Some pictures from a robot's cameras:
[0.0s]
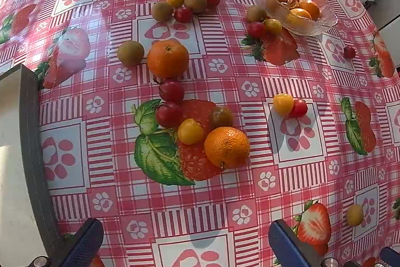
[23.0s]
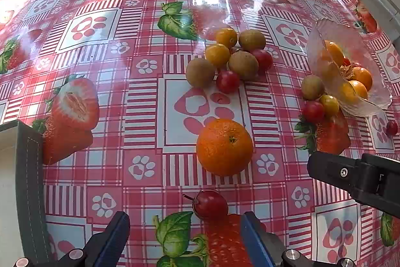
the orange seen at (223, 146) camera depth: 120 mm
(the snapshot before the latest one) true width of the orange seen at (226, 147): 37 mm
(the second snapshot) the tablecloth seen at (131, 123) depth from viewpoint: 154 mm
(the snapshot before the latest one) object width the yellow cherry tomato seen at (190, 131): 22 mm
